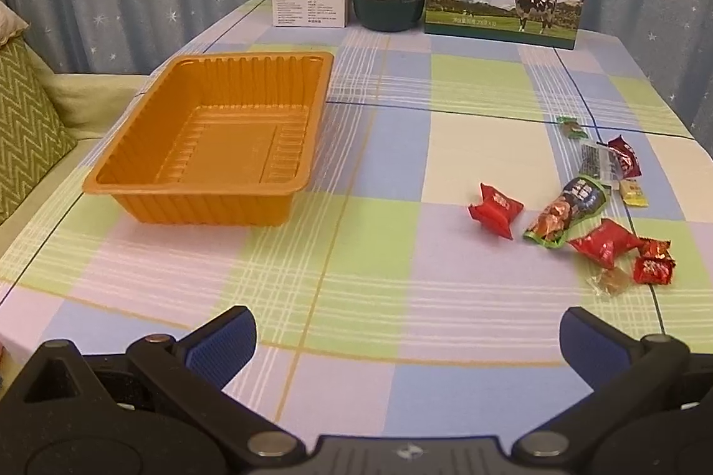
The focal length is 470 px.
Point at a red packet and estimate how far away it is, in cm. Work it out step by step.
Pixel: (496, 210)
Opposite edges: (486, 229), (505, 195)
Apparent span = √((505 − 486)² + (229 − 195)²) = 39 px
Actual span ≈ 3.6 cm
Distance = focal length × actual span / apparent span = 470 × 3.6 / 39 = 43.4 cm
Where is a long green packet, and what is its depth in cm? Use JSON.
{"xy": [568, 212], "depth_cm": 41.1}
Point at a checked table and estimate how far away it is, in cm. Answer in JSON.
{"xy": [396, 296], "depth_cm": 36.0}
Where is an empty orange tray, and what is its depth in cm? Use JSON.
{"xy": [215, 140], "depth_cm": 50.3}
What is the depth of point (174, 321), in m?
0.321
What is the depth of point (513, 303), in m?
0.359
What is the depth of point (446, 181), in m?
0.473
